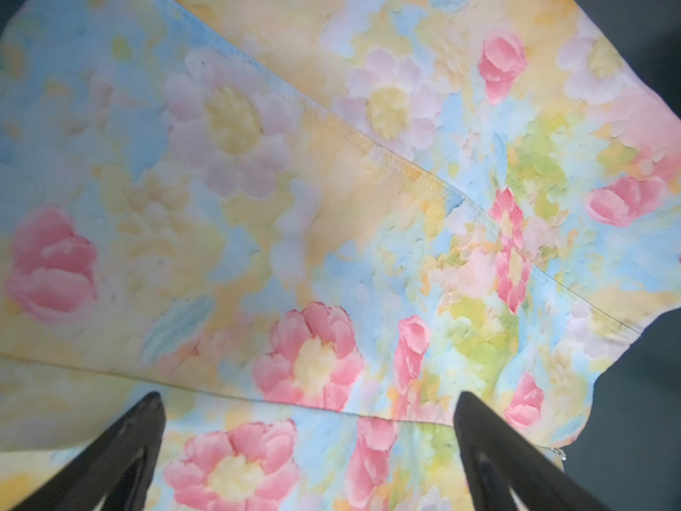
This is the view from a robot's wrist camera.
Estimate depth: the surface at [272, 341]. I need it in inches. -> 4.7 in
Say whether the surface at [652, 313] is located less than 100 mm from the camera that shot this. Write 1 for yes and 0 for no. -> 0
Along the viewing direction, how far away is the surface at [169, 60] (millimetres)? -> 102 mm
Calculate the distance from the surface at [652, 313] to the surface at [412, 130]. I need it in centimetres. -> 21.5 cm
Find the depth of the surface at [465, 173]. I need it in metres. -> 0.166 m
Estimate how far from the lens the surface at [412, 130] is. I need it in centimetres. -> 15.1 cm
